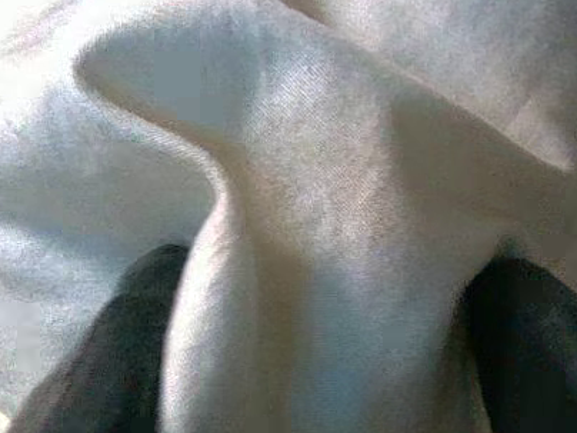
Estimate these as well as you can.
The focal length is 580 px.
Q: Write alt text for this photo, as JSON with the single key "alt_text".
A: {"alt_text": "Close-up of pale, wrinkled cloth with two dark gripper fingers at the lower edge."}
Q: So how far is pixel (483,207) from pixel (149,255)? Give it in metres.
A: Roughly 0.05 m.
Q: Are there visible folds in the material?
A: Yes, the material has visible folds.
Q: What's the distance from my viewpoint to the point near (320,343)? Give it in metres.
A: Roughly 0.08 m.
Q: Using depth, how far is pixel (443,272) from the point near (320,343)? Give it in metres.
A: Roughly 0.02 m.
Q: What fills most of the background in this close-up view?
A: Pale, softly folded fabric fills most of the view.
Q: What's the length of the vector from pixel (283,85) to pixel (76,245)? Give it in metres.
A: Roughly 0.04 m.
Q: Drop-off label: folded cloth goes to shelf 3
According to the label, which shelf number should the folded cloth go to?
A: The folded cloth should go to shelf 3.
